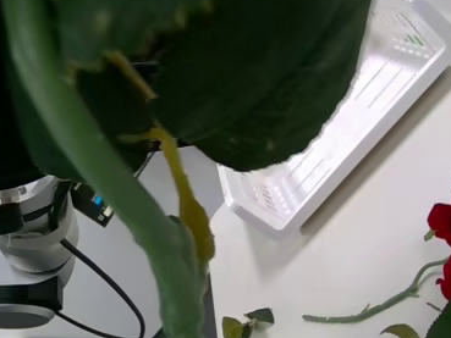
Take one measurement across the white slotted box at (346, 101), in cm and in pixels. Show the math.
True size ~ 36.3 cm
Edges: (243, 218), (431, 6)
Size in pixels = sqrt((431 - 243)**2 + (218 - 6)**2) = 283 px
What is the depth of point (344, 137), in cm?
75.9
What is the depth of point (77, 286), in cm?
280.9
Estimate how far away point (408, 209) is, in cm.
55.4
